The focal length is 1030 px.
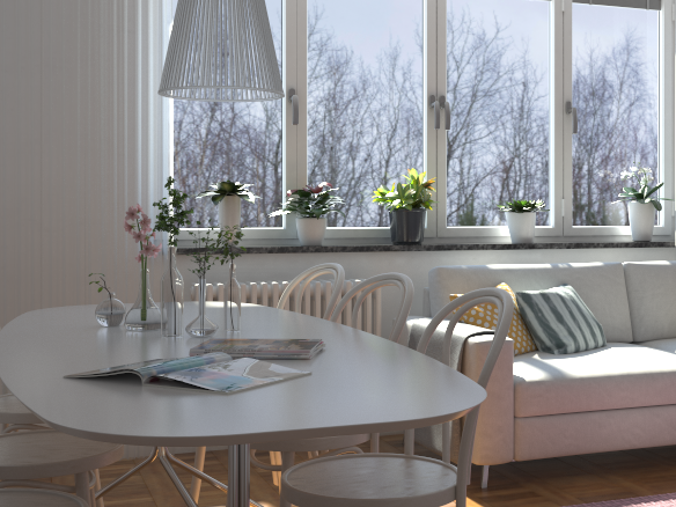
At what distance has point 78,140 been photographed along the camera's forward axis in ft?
14.9

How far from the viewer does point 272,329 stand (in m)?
2.88

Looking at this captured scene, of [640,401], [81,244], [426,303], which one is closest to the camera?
[640,401]

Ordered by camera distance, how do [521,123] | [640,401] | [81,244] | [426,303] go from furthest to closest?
[521,123], [426,303], [81,244], [640,401]

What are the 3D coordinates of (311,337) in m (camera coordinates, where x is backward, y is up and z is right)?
(-2.68, -0.22, -0.07)

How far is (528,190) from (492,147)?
32 cm

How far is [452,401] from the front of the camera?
5.78 feet

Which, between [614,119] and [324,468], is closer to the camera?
[324,468]

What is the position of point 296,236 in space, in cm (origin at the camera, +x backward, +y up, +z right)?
(-516, 8, -20)

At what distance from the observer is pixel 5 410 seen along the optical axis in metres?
3.14

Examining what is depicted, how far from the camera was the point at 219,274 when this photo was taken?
15.8 ft

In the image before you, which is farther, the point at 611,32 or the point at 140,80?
the point at 611,32

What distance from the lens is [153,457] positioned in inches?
127

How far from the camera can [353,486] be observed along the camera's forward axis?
2.21 metres

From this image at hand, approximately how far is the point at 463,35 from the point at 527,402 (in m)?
2.23

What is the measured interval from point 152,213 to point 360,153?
1.17 metres

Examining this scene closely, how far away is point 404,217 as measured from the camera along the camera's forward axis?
5.09m

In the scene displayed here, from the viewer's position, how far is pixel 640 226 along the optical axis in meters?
5.57

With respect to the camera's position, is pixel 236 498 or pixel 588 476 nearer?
pixel 236 498

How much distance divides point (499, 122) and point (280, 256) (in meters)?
1.48

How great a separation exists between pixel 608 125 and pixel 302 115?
1.80 m

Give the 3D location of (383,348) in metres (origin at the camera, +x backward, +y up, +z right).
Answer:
(-2.44, -0.23, 0.11)

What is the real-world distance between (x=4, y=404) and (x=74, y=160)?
1.58 meters
